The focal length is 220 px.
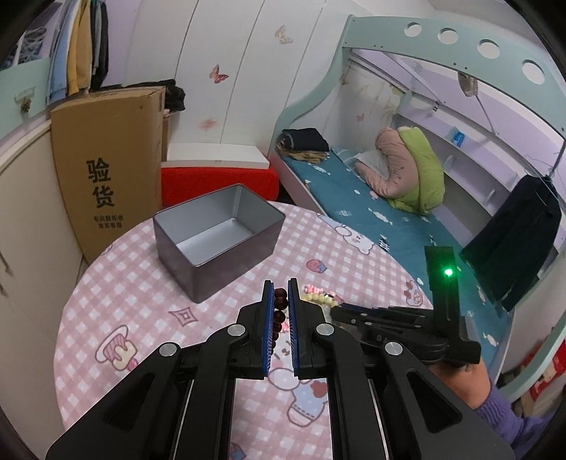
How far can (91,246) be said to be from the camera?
2.536 feet

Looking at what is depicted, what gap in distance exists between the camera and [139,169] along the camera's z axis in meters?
0.67

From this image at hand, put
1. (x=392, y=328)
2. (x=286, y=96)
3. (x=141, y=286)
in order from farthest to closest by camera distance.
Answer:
(x=286, y=96) > (x=141, y=286) > (x=392, y=328)

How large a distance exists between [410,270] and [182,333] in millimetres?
988

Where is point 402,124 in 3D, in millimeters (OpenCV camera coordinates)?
(1187, -1073, 1675)

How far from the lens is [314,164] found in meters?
1.46

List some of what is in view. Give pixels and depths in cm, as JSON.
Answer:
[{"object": "tin", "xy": [219, 241], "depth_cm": 30.8}]

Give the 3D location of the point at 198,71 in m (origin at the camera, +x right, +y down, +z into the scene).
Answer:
(-0.499, -1.016, 1.001)

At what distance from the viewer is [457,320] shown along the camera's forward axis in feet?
0.42

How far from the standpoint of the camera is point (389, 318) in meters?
0.23

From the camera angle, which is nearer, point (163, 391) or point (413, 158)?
point (163, 391)

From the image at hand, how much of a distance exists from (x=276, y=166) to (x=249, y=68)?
0.73 m

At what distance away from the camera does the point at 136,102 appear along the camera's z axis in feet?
1.61

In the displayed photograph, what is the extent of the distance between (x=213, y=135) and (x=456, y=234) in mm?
2031

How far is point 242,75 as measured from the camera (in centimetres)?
112.4

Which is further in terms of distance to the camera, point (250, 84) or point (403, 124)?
point (403, 124)

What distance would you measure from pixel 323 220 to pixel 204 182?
0.98 m

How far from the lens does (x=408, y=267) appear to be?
89.3cm
